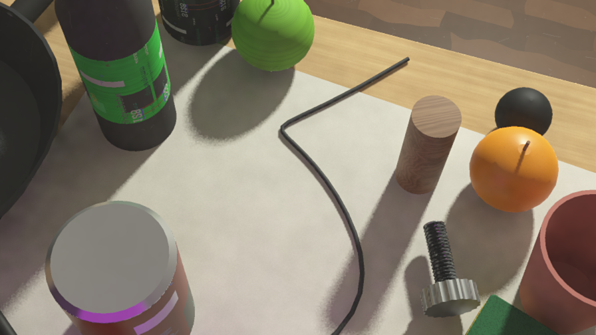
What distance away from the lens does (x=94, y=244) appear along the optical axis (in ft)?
1.401

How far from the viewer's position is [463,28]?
1.498 m

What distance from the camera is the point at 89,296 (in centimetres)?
41.2

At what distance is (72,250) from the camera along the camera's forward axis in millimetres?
425

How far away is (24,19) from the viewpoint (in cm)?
58.6

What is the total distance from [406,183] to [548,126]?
0.117m

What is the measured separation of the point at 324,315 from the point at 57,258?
0.623ft

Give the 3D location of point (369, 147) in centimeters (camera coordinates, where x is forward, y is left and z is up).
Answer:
(58.9, -5.6, 1.6)

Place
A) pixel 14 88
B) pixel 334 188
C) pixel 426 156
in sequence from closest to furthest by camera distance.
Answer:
pixel 426 156 < pixel 334 188 < pixel 14 88

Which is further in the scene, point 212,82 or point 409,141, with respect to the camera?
point 212,82

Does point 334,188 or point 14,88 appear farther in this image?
point 14,88

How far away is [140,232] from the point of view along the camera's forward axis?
16.97 inches

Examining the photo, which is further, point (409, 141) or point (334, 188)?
point (334, 188)

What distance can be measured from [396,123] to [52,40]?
295 millimetres

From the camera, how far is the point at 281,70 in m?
0.607

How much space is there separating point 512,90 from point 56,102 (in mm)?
342

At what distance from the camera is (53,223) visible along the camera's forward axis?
553 mm

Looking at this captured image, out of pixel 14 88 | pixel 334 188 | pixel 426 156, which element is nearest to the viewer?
pixel 426 156

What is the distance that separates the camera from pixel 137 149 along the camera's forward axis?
582 millimetres

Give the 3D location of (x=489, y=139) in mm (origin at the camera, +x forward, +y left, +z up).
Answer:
(539, -137, 20)

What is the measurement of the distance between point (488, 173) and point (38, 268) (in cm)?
32.4

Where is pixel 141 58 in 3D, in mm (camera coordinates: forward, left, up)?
(495, 103, 72)

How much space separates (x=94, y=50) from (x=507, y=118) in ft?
0.991
